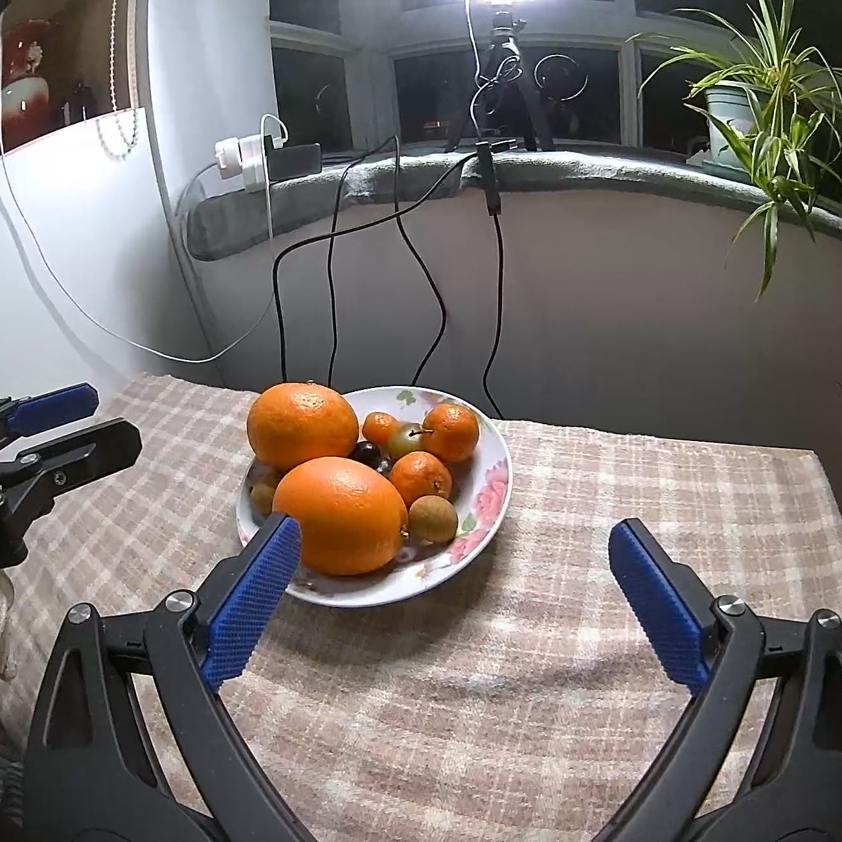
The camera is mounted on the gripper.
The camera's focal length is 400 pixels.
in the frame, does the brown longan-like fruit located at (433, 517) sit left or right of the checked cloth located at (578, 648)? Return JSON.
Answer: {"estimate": "left"}
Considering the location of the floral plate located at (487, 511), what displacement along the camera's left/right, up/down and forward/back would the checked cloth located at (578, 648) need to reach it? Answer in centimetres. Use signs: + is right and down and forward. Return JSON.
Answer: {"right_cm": -4.5, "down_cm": -6.6, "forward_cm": 4.6}
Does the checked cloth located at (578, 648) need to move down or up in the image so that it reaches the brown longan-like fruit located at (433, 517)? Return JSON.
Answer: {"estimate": "up"}
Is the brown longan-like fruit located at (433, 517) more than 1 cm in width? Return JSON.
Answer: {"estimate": true}
